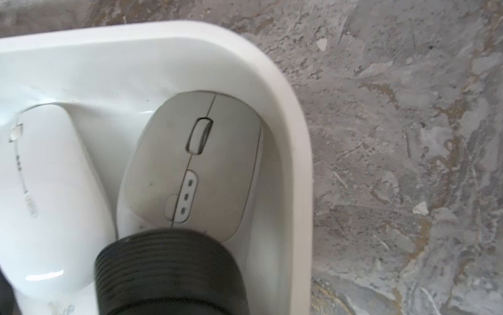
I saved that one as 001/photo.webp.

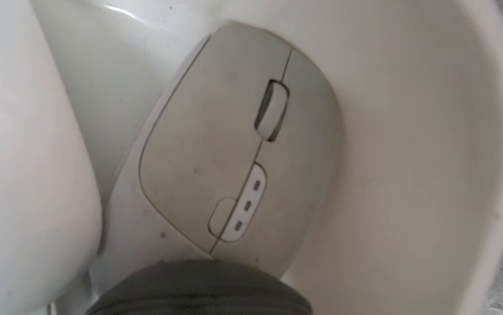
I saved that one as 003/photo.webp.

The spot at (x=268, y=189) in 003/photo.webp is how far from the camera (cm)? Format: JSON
{"answer_cm": 9.9}
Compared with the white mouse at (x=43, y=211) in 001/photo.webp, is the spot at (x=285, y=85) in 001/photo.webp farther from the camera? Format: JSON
{"answer": false}
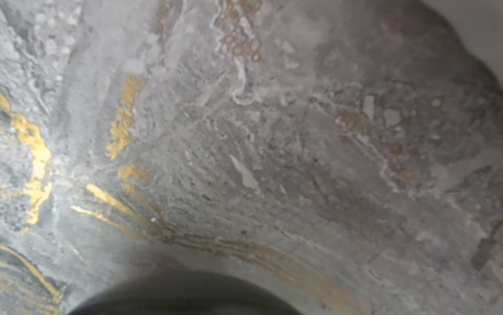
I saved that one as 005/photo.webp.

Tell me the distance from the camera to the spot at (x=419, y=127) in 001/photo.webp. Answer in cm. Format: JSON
{"answer_cm": 17.4}
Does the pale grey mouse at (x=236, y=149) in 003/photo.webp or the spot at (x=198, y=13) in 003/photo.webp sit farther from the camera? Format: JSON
{"answer": "spot at (x=198, y=13) in 003/photo.webp"}
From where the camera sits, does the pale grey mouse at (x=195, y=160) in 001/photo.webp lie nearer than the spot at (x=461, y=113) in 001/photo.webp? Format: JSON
{"answer": true}
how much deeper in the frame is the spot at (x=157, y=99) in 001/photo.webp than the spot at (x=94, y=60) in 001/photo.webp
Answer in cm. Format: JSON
{"answer_cm": 3.8}
